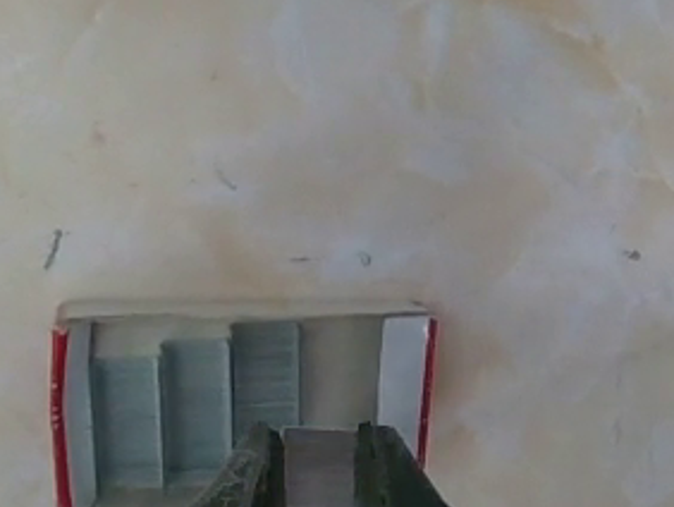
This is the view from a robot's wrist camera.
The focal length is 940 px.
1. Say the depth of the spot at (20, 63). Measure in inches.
Approx. 6.2 inches.
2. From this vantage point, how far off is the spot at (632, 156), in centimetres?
Approx. 18.2 centimetres.
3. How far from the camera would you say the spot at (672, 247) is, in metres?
Approx. 0.188 metres.
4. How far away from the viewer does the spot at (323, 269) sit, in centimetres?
Approx. 17.5 centimetres.
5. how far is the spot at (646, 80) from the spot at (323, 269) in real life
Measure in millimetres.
Approx. 71 millimetres.
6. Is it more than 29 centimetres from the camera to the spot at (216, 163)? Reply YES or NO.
NO.
